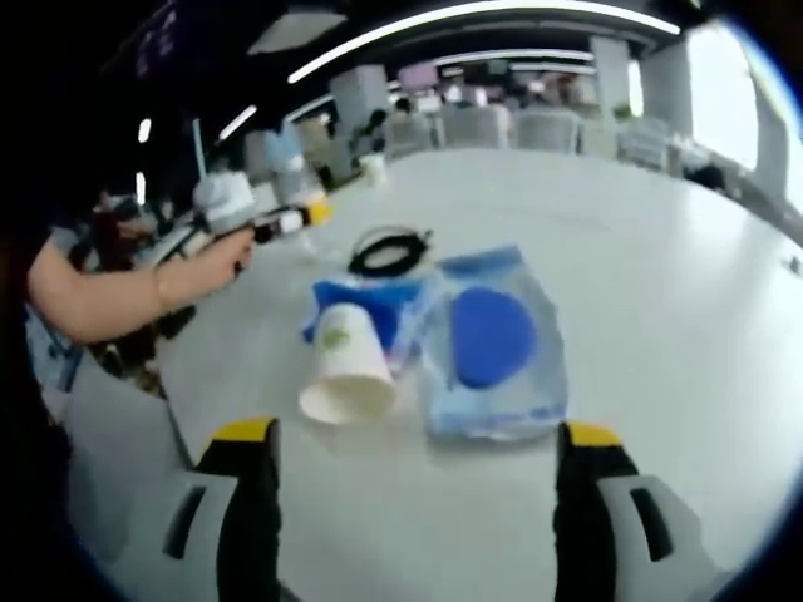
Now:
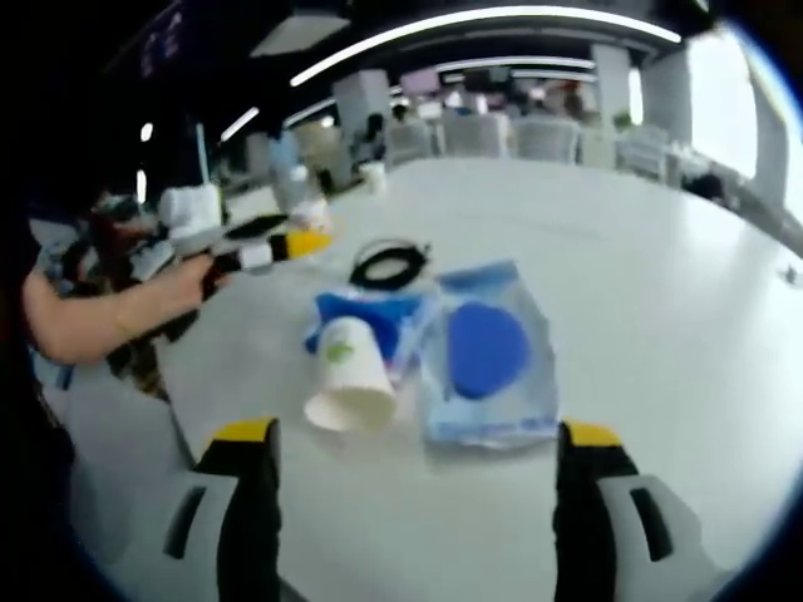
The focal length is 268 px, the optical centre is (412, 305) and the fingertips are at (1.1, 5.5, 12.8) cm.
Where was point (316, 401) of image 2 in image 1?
[312, 392]
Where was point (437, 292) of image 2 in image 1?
[438, 278]
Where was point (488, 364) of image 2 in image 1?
[494, 351]
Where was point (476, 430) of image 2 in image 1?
[481, 421]
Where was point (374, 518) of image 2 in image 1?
[374, 516]
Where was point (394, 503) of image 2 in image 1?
[395, 499]
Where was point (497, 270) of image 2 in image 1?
[500, 255]
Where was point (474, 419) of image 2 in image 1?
[480, 409]
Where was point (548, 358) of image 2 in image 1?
[557, 344]
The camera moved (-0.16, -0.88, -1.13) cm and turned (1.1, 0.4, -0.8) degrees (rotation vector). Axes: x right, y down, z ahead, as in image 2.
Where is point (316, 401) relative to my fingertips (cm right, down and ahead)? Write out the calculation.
In image 1: (312, 392)
Lens distortion: small
Without the rotation = (312, 392) rotated by (-1.1, -0.4, 0.8) degrees = (308, 397)
Disparity in x = 308 - 316 = -8 px, too small to triangulate
Estimated depth ≈ 18.4 cm
Right of the camera ≈ -7.2 cm
Down from the camera ≈ 7.3 cm
From the fingertips = (right, down, depth) - fingertips = (-7.2, 7.3, 18.4) - (1.1, 5.5, 12.8) = (-8.3, 1.8, 5.6) cm
Would closing now pinch that exact spot? no
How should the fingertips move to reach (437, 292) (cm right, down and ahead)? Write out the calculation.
In image 1: (438, 278)
Lens distortion: small
Without the rotation = (438, 278) rotated by (-1.1, -0.4, 0.8) degrees = (436, 284)
Disparity in y = 284 - 292 = -8 px, too small to triangulate
Estimated depth ≈ 31.3 cm
Right of the camera = (x - centre x) × depth / focal length = (437 - 412) × 31.3 / 268 = 2.9 cm
Down from the camera = (y - centre y) × depth / focal length = (292 - 305) × 31.3 / 268 = -1.5 cm
From the fingertips = (right, down, depth) - fingertips = (2.9, -1.5, 31.3) - (1.1, 5.5, 12.8) = (1.8, -7.0, 18.5) cm
Would closing now pinch that exact spot? no
